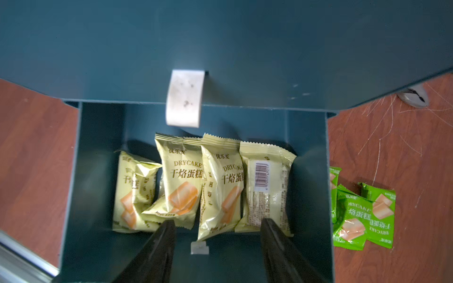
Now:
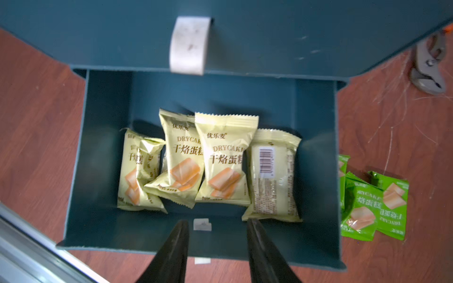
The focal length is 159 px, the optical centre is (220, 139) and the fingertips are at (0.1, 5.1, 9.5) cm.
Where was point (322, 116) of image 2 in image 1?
[314, 138]
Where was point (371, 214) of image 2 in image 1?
[361, 226]
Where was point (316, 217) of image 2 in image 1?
[309, 229]
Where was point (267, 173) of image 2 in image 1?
[262, 187]
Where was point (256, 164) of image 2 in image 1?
[251, 177]
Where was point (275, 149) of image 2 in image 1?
[270, 164]
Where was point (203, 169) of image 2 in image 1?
[200, 191]
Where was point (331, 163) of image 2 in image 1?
[323, 179]
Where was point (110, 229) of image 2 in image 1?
[107, 256]
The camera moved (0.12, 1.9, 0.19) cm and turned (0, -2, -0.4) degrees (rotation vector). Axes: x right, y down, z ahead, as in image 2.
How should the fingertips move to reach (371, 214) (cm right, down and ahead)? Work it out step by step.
Same point in image 1: (361, 226)
Lens distortion: small, but non-square pixels can throw off triangulation
Depth ≈ 20.3 cm
Right of the camera ≈ 19.4 cm
Down from the camera ≈ 9.0 cm
From the fingertips = (right, down, depth) - fingertips = (19.4, 9.0, 20.3) - (0.1, 5.1, 9.5) = (19.3, 3.9, 10.8) cm
Between the fingers? no
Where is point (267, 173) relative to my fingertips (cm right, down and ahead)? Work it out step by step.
Same point in image 1: (262, 187)
Lens distortion: small, but non-square pixels can throw off triangulation
Depth ≈ 14.7 cm
Right of the camera ≈ 4.4 cm
Down from the camera ≈ 3.0 cm
From the fingertips = (right, down, depth) - fingertips = (4.4, 3.0, 14.7) - (0.1, 5.1, 9.5) = (4.3, -2.1, 5.2) cm
Between the fingers? no
